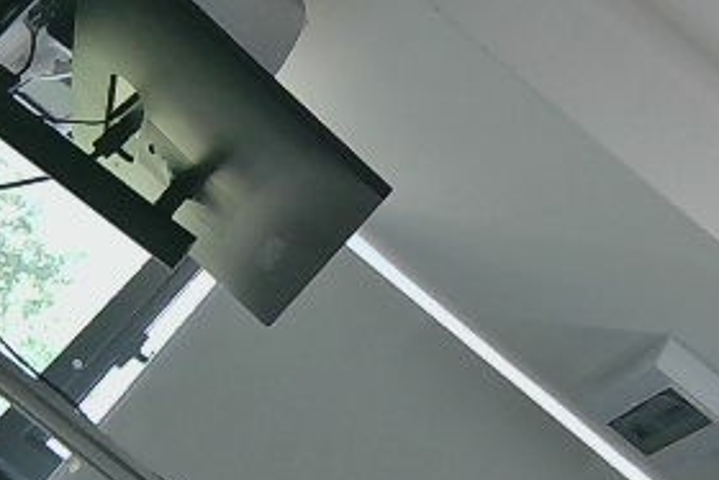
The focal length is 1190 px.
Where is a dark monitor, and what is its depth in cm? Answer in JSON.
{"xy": [178, 111], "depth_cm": 107.1}
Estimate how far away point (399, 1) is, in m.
2.352
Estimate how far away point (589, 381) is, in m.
2.825
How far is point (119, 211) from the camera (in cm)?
114.5
